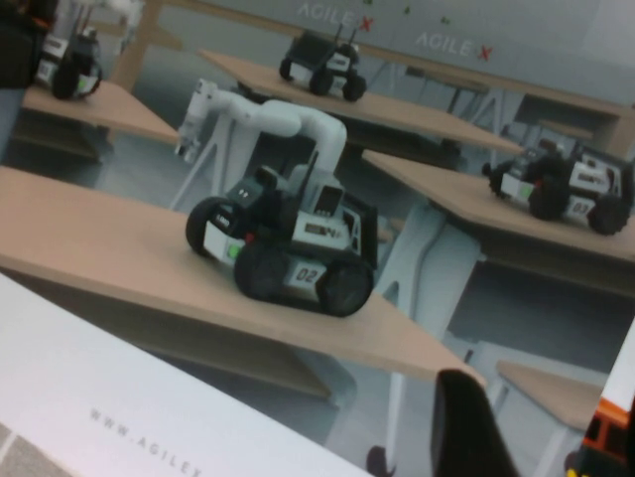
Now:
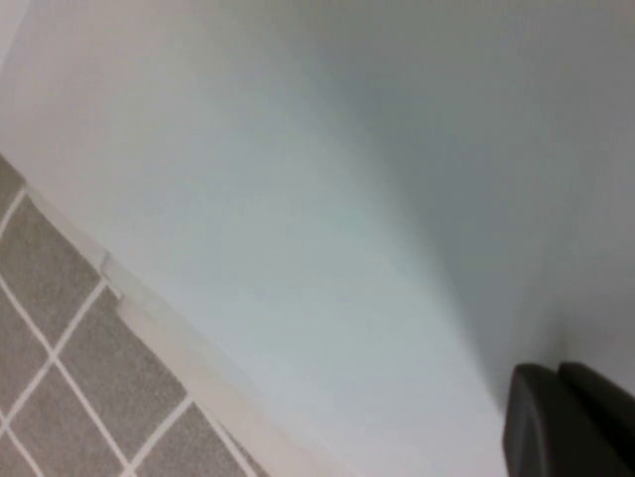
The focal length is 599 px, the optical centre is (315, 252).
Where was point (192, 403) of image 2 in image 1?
out of view
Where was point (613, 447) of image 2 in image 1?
on the gripper
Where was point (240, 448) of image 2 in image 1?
out of view
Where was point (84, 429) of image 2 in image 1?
out of view
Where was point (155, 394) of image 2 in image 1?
out of view
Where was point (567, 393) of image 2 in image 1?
on the gripper
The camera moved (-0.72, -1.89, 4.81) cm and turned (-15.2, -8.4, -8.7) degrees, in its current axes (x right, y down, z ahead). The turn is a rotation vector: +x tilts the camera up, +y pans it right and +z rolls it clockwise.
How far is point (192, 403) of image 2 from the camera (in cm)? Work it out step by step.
Same point in image 1: out of view, so can't triangulate
Depth by eye ≈ 17.7 cm
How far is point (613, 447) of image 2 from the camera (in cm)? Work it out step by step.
Same point in image 1: it moves with the camera, so can't triangulate
Depth by eye ≈ 9.0 cm
